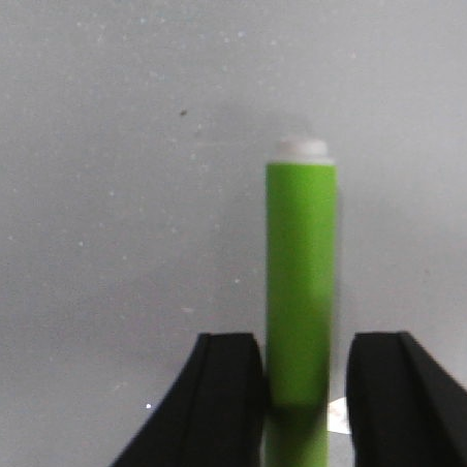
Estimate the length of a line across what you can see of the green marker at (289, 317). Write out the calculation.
Actual span ≈ 1.4 cm
Opposite edges: (266, 317), (332, 318)
Apparent span = √((332 − 266)² + (318 − 317)²) = 66 px
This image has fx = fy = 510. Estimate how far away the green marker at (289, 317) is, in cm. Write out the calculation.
Depth = focal length × actual span / apparent span = 510 × 1.4 / 66 = 10.8 cm
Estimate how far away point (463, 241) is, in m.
0.124
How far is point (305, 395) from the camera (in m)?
0.107
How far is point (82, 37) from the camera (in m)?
0.114
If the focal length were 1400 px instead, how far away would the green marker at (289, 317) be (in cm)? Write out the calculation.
Depth = focal length × actual span / apparent span = 1400 × 1.4 / 66 = 29.7 cm
